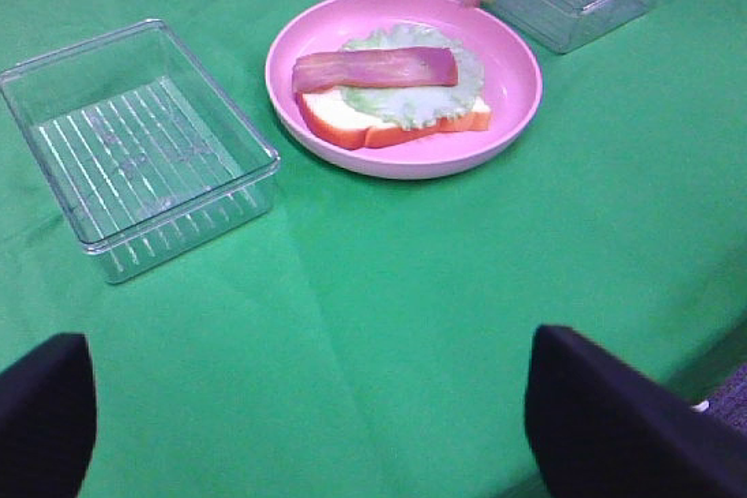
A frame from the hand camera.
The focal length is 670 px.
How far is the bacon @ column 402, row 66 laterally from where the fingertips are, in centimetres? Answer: 7.9 centimetres to the right
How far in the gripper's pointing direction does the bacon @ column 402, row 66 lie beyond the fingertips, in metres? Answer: 0.417 metres
